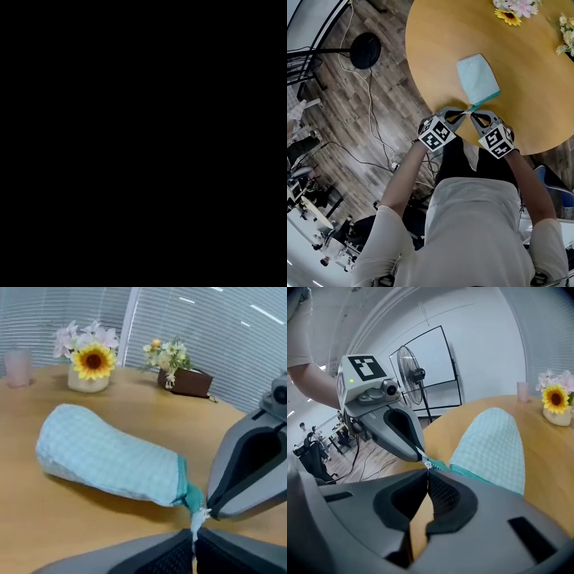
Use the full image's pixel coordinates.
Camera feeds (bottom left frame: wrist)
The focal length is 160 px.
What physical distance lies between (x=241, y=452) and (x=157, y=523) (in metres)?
0.133

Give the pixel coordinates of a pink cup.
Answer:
(19, 365)

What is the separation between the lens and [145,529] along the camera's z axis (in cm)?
16.9

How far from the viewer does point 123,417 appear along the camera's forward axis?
0.392 meters

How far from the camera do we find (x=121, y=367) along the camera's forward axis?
0.871m

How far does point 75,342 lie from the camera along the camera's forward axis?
0.391 meters

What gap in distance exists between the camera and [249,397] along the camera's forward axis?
2.838 feet

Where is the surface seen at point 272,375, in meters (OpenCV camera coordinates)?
(0.772, -0.384, 0.758)

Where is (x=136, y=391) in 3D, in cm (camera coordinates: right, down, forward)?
(-2.6, -13.7, 57.0)

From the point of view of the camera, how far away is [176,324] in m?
0.780

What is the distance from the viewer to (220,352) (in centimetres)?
79.0

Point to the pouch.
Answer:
[109, 460]

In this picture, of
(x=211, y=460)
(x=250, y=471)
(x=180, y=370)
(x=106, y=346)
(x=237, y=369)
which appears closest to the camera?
(x=250, y=471)

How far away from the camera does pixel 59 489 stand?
0.204 meters

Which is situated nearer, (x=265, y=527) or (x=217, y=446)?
(x=265, y=527)

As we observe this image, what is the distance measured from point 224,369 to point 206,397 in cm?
29.3

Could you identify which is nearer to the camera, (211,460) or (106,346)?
(211,460)

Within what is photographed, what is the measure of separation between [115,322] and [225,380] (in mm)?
711

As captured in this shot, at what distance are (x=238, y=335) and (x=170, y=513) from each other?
962mm
